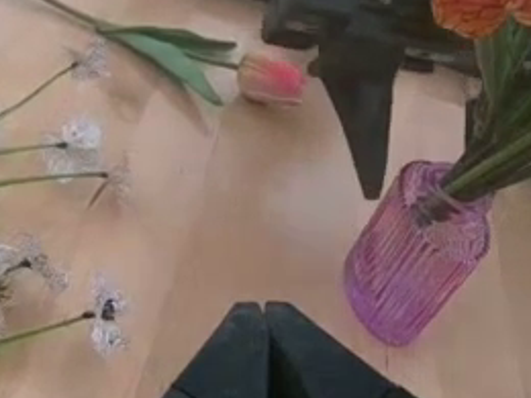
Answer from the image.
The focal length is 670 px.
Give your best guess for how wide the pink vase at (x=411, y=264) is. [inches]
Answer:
Around 1.9 inches across.
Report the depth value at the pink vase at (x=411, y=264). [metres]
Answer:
Approximately 0.293 metres.
